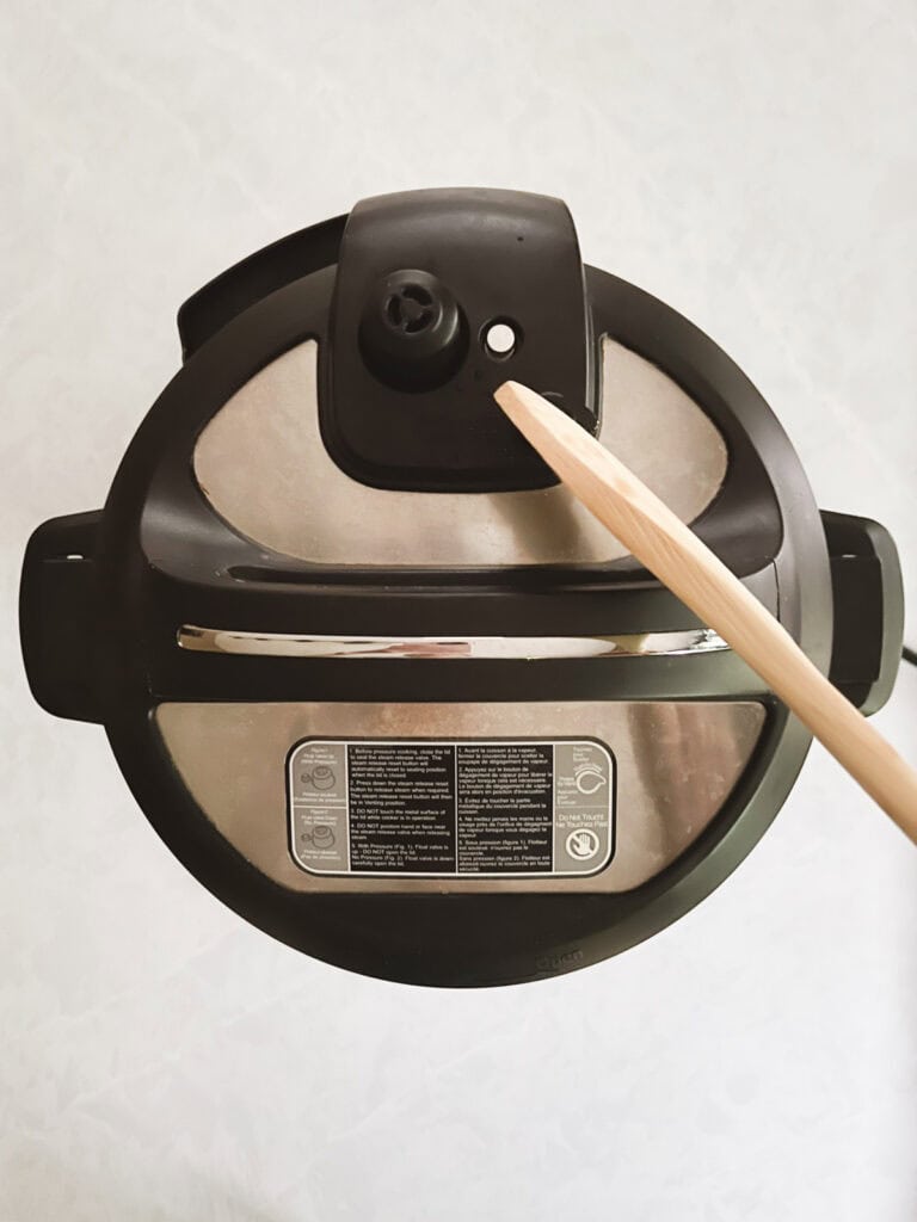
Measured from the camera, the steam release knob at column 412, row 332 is 61.2cm away.
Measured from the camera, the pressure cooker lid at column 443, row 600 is 60.7cm away.
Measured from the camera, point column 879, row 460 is 79.7cm away.
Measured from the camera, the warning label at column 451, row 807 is 63.4cm away.
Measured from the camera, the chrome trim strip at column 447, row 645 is 60.7cm away.
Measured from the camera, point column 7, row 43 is 78.1cm away.
